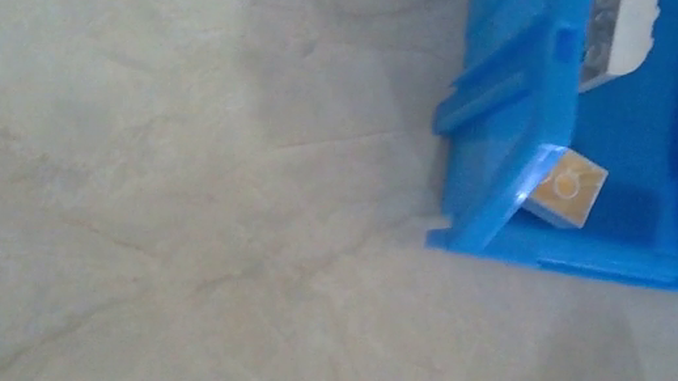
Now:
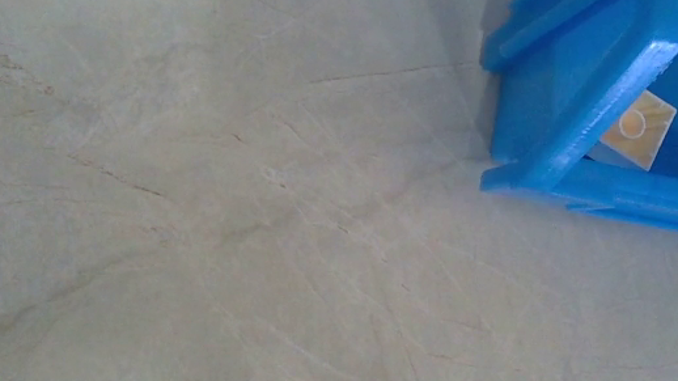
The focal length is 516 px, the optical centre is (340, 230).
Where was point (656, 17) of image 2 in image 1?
[542, 126]
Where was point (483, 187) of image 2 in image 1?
[427, 245]
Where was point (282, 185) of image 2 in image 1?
[250, 240]
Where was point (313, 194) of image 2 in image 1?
[278, 248]
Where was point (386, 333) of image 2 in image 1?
[344, 372]
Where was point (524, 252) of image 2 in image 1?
[472, 298]
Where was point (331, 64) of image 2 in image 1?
[295, 131]
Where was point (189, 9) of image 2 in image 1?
[168, 85]
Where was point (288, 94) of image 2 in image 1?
[256, 159]
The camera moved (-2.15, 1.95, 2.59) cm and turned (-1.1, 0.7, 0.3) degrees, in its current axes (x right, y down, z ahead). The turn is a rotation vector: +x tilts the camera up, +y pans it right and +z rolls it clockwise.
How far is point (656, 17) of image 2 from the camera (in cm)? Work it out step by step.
Match in image 1: (542, 126)
Lens distortion: small
Corrected for the turn = (542, 126) rotated by (1.1, -0.7, -0.3) degrees = (535, 115)
Disparity in x = 535 - 656 = -121 px
Pixels from centre = 535 - 340 = 195 px
Depth = (focal length * move right - pixels from centre * move ahead) / disparity = (516 * (-2.15) - 195 * 2.59) / (-121) = (-1109.4 - 505.05) / (-121) = -1614.45 / (-121) = 13.3 cm
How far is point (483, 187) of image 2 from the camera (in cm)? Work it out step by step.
Match in image 1: (427, 245)
Lens distortion: small
Corrected for the turn = (427, 245) rotated by (1.1, -0.7, -0.3) degrees = (421, 235)
Disparity in x = 421 - 483 = -62 px
Pixels from centre = 421 - 340 = 81 px
Depth = (focal length * move right - pixels from centre * move ahead) / disparity = (516 * (-2.15) - 81 * 2.59) / (-62) = (-1109.4 - 209.79) / (-62) = -1319.19 / (-62) = 21.3 cm
